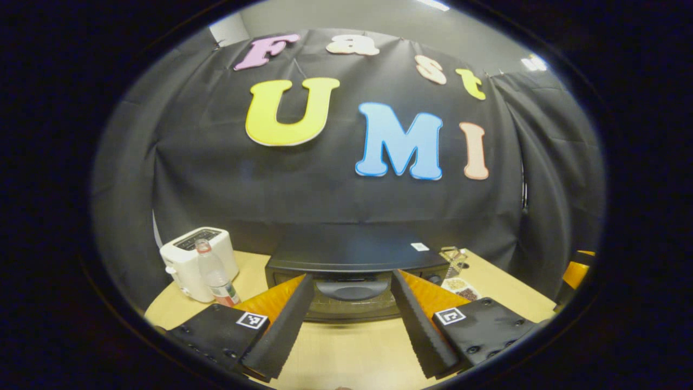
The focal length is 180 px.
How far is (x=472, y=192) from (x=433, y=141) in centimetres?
32.6

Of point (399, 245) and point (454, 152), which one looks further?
point (454, 152)

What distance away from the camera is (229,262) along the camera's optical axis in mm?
376

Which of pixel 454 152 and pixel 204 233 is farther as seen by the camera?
pixel 454 152

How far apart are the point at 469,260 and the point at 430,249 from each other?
0.41m

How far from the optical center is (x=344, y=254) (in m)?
0.29

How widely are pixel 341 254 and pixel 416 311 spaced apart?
0.23 metres

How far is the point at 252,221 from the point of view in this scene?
1.855 ft

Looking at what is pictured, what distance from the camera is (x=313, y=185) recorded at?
572 millimetres

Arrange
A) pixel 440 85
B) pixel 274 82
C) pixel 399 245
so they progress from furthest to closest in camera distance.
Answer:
pixel 440 85, pixel 274 82, pixel 399 245

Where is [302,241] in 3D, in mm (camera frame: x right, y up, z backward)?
(-92, -103, -344)

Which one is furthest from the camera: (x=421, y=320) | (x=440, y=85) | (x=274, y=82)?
(x=440, y=85)

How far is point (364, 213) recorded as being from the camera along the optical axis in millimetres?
598

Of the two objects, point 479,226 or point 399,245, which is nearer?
point 399,245

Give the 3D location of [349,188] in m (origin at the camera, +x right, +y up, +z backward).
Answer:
(0.010, 0.037, -0.584)

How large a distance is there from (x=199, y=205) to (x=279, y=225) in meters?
0.38

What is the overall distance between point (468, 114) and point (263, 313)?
1.05m

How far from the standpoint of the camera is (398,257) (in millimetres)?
281

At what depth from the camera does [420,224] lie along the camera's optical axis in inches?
24.72

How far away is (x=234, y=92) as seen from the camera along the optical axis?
0.50 metres

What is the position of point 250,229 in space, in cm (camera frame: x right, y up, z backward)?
(-35.8, -13.6, -56.9)

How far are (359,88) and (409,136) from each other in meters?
0.31

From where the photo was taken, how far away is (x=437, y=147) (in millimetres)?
612
